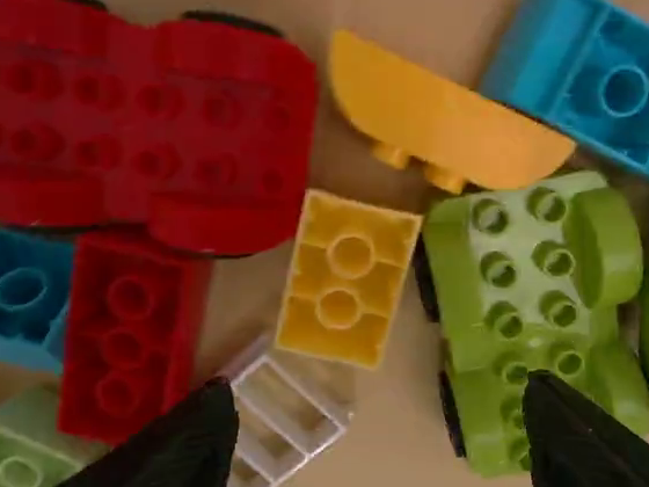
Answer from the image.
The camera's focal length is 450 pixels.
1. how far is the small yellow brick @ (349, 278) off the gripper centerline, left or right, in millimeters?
left 9 mm
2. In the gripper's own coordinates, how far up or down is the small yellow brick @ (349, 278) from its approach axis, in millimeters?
up 5 mm
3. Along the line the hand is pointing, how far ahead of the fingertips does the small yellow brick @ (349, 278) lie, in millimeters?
about 39 mm
